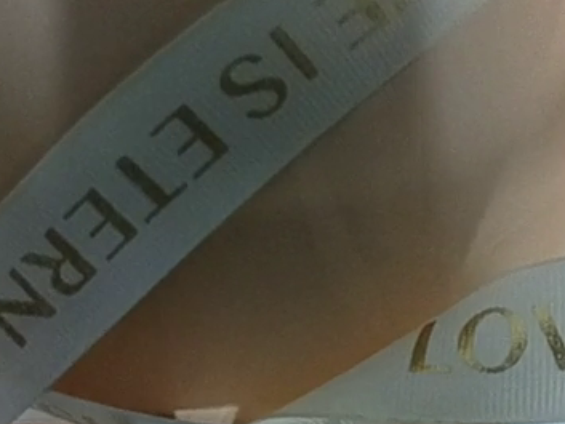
> Measure pixel (413, 415) to pixel (367, 239), straight line.
[1] 6.9 centimetres
[2] 3.3 centimetres
[3] 1.6 centimetres
[4] 0.8 centimetres
[2]
> dist pixel (357, 400) to pixel (418, 92)?
[1] 1.2 centimetres
[2] 2.5 centimetres
[3] 5.6 centimetres
[3]
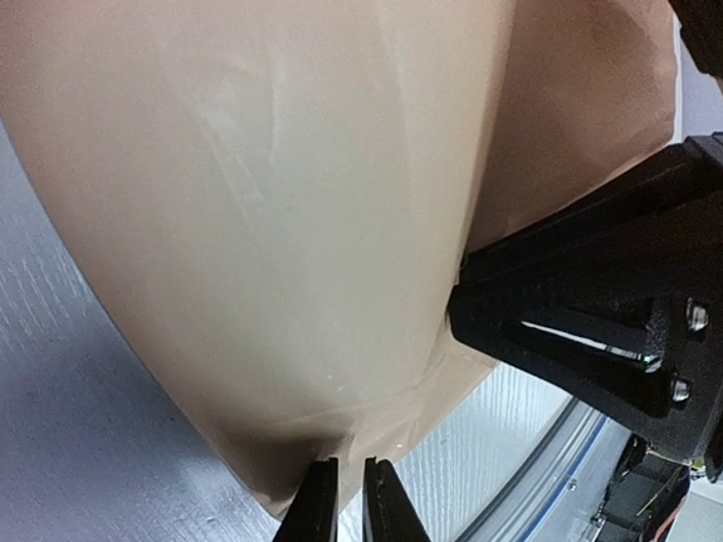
> Measure pixel (180, 478) to pixel (384, 102), straight line.
[1] 9.3 centimetres
[2] 14.0 centimetres
[3] 21.0 centimetres
[4] 31.7 centimetres
[1]
> dist pixel (433, 376) to pixel (621, 341)?
[1] 5.7 centimetres
[2] 1.7 centimetres
[3] 3.1 centimetres
[1]
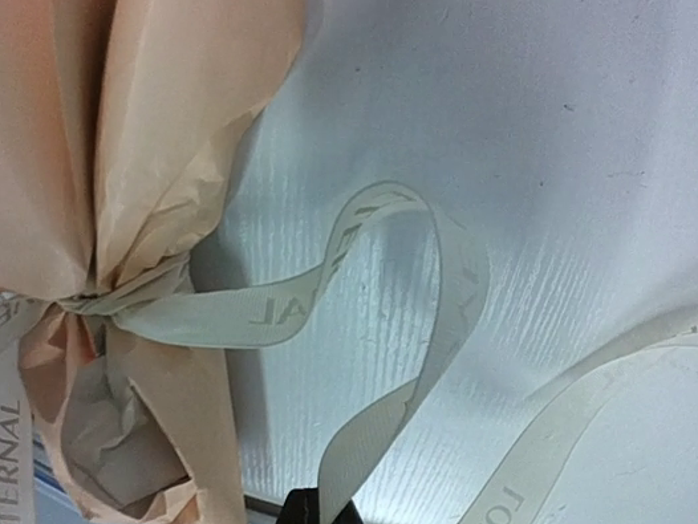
> Measure pixel (327, 407) to pixel (524, 392), straight line.
[1] 8.2 centimetres
[2] 2.6 centimetres
[3] 3.8 centimetres
[4] 5.6 centimetres
[1]
> dist pixel (129, 374) to pixel (234, 378)?
[1] 7.3 centimetres
[2] 10.8 centimetres
[1]
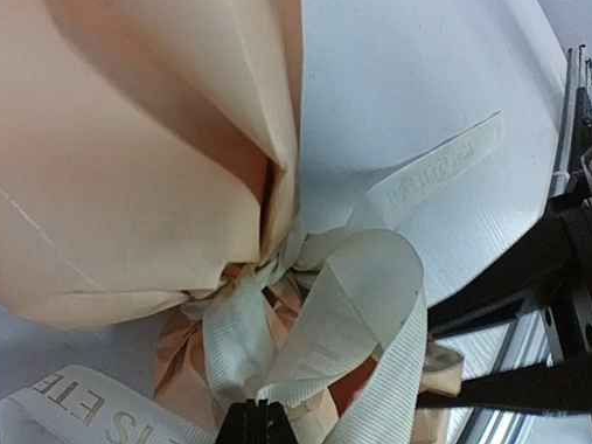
> Measure pixel (425, 215) to pixel (528, 206), straight line.
[1] 10.6 centimetres
[2] 16.3 centimetres
[2]
> dist pixel (425, 11) to pixel (8, 361)?
[1] 31.7 centimetres
[2] 58.7 centimetres
[3] 109.0 centimetres
[1]
